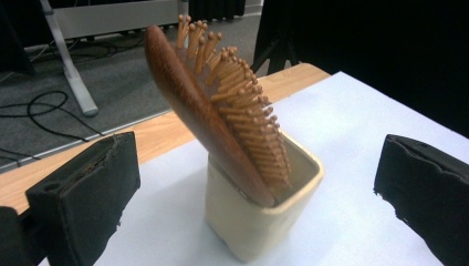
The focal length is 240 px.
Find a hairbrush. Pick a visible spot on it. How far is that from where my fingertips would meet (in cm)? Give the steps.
Where the fingertips would meet: at (255, 137), depth ≈ 11.2 cm
Hairbrush: at (206, 80), depth ≈ 10.4 cm
Forward = object depth - fingertip depth = 10.4 - 11.2 = -0.8 cm
Right of the fingertips ≈ -2.2 cm
Down from the fingertips ≈ -2.5 cm
Distance = sqrt(forward^2 + right^2 + down^2) = sqrt((-0.8)^2 + (-2.2)^2 + (-2.5)^2) = 3.4 cm
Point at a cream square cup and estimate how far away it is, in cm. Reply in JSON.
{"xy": [251, 226], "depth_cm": 19.1}
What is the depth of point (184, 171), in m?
0.32
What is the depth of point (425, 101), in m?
0.98
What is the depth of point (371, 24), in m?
1.11
